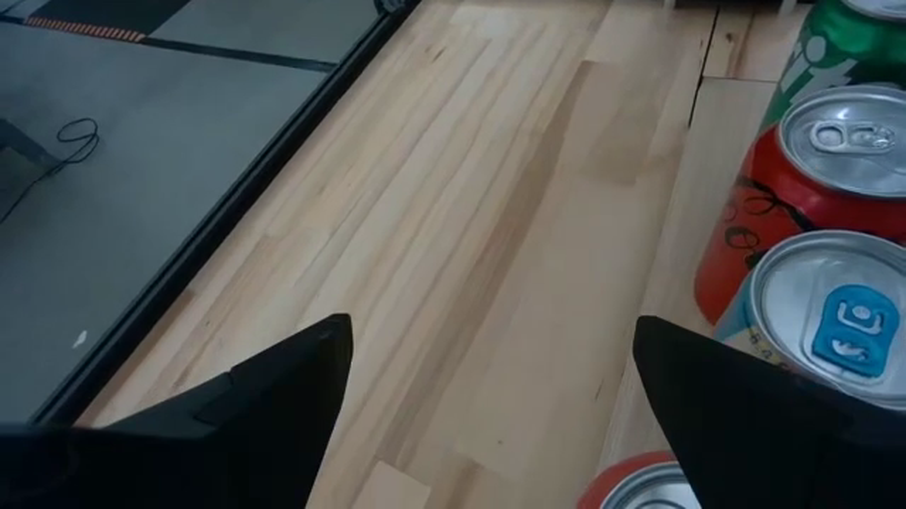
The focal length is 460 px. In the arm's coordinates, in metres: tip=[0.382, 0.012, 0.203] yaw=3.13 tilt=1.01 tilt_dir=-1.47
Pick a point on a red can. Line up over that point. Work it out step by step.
Red can: at (830, 184)
Going straight down, the gripper lands at: (538, 498)
Gap right in the image ≈ 0.113 m
Gap up in the image ≈ 0.061 m
Image right, in the arm's axes = (cos(yaw), sin(yaw)) = (cos(3.13), sin(3.13)) = (-1.000, 0.012)
Image up, in the arm's axes = (-sin(yaw), cos(yaw)) = (-0.012, -1.000)
Move = gap right · image right + gap up · image up = 0.113 · (-1.000, 0.012) + 0.061 · (-0.012, -1.000) = (-0.114, -0.060) m
New position = tip + move = (0.382, 0.012) + (-0.114, -0.060) = (0.268, -0.048) m
Length of the move = √((-0.114)² + (-0.060)²) = 0.129 m
Lined up to begin with (within 0.02 m)? 0.129 ≥ 0.02, so no
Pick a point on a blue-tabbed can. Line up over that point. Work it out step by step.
Blue-tabbed can: at (843, 318)
Going straight down, the gripper lands at: (538, 498)
Gap right in the image ≈ 0.091 m
Gap up in the image ≈ 0.009 m
Image right, in the arm's axes = (cos(yaw), sin(yaw)) = (cos(3.13), sin(3.13)) = (-1.000, 0.012)
Image up, in the arm's axes = (-sin(yaw), cos(yaw)) = (-0.012, -1.000)
Move = gap right · image right + gap up · image up = 0.091 · (-1.000, 0.012) + 0.009 · (-0.012, -1.000) = (-0.091, -0.008) m
New position = tip + move = (0.382, 0.012) + (-0.091, -0.008) = (0.291, 0.004) m
Length of the move = √((-0.091)² + (-0.008)²) = 0.091 m
Lined up to begin with (within 0.02 m)? 0.091 ≥ 0.02, so no
